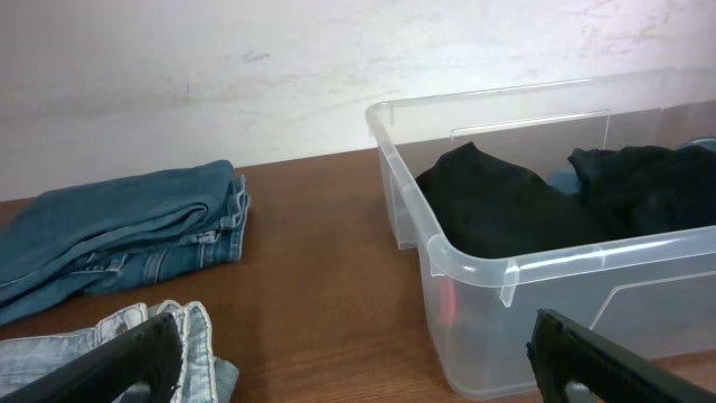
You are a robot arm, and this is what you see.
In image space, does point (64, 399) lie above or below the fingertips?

Below.

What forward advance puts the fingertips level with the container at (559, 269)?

6.6 centimetres.

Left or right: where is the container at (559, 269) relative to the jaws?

Right.

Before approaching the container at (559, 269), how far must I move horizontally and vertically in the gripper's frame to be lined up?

Right by 9.4 centimetres, then down by 2.9 centimetres.

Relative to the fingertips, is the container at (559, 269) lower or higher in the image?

Higher.

